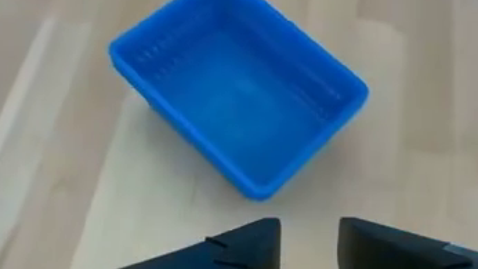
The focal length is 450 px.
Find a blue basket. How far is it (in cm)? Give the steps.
Position in the image: (236, 84)
Edge pixels: (180, 134), (288, 20)
Size in pixels = √((288 − 180)² + (134 − 20)²) = 157 px
Physical size ≈ 12.2 cm
Depth = focal length × physical size / size in pixels = 450 × 12.2 / 157 = 35.0 cm
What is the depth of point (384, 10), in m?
0.458
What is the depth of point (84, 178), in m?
0.361
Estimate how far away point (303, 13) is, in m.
0.445
